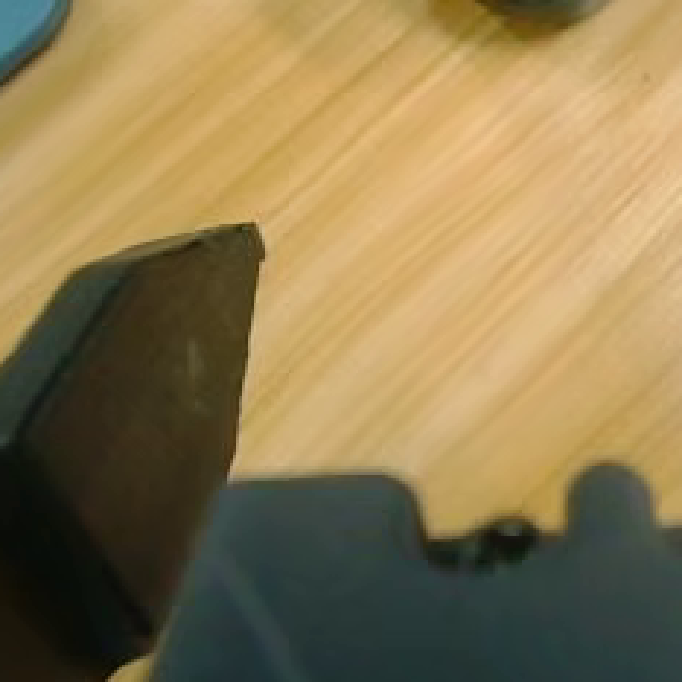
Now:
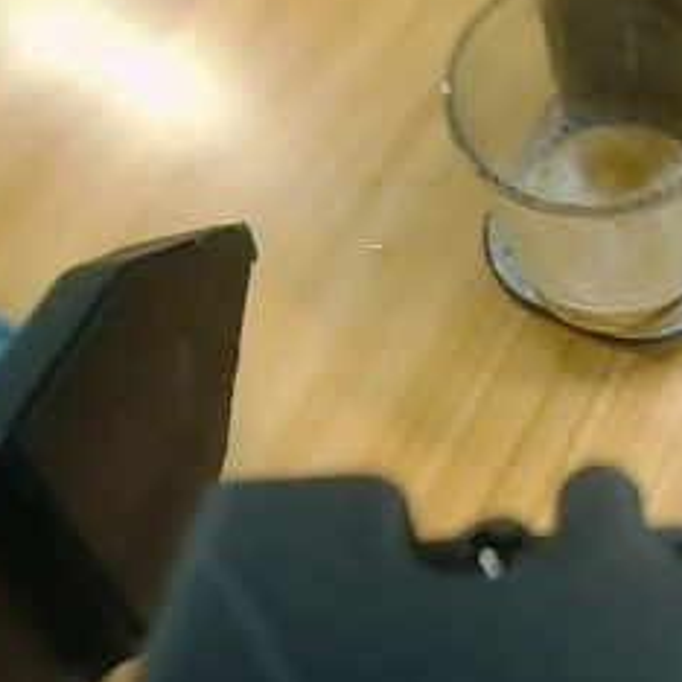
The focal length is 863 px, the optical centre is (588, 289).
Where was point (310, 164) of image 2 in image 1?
out of view
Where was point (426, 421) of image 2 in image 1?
[289, 19]
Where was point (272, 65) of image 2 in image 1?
out of view
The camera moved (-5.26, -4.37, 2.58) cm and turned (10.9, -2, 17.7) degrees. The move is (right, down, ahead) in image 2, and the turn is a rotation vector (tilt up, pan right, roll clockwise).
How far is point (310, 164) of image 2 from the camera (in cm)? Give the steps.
In image 1: out of view, so can't triangulate
Depth by eye ~ 32.5 cm
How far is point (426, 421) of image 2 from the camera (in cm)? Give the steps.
In image 1: (289, 19)
Lens distortion: small
Without the rotation = (289, 19) rotated by (-10.9, 2, -17.7) degrees = (290, 284)
Shift in y = 284 - 421 = -137 px
Pixels from centre = 284 - 289 = -5 px
Depth = (focal length * move down - pixels from centre * move ahead) / shift = (863 * (-4.37) - (-5) * 2.58) / (-137) = (-3771.31 - (-12.9)) / (-137) = -3758.41 / (-137) = 27.4 cm
